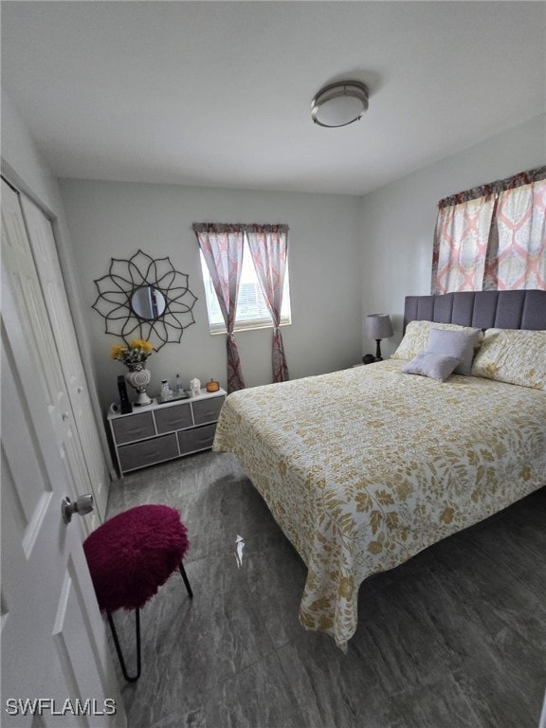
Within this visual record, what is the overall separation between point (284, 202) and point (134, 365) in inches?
93.0

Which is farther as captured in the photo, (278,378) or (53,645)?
(278,378)

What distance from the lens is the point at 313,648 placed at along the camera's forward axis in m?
1.25

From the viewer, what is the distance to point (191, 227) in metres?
2.96

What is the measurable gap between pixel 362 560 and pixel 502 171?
116 inches

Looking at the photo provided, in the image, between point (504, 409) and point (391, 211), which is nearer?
point (504, 409)

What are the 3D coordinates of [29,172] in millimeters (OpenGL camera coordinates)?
(-1324, 1045, -1632)

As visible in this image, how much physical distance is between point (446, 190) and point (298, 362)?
2.26 metres

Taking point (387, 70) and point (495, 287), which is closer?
point (387, 70)

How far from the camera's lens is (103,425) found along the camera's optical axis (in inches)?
104

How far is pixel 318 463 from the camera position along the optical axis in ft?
4.54

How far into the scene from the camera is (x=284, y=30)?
1263 mm

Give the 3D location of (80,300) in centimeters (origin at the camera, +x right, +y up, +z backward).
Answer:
(-162, 53, -251)

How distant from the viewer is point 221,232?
10.1 feet

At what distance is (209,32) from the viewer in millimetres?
1243

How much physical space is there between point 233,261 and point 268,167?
3.00 ft

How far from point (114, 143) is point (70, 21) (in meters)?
0.94

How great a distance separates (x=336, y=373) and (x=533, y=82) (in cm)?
219

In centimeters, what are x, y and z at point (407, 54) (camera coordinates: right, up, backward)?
(65, 149, -144)

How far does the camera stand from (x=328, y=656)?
4.00 ft

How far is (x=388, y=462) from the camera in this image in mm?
1326

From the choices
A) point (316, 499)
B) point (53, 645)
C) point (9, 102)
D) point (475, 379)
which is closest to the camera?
point (53, 645)

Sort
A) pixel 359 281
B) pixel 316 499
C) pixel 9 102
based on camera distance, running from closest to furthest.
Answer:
pixel 316 499
pixel 9 102
pixel 359 281
